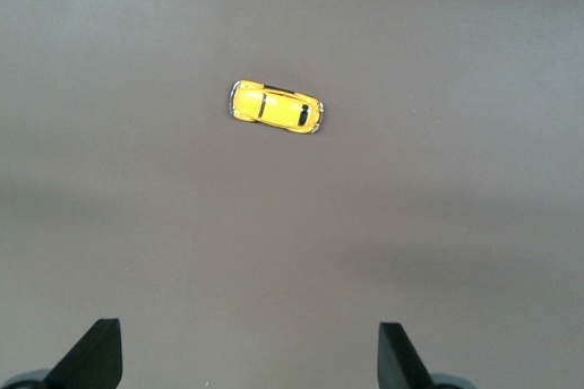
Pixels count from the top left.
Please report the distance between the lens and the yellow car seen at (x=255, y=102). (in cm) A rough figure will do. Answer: Approximately 52 centimeters.
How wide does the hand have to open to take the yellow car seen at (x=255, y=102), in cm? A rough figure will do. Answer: I'd say 4 centimeters.
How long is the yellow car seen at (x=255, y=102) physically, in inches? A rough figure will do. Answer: It measures roughly 4 inches.
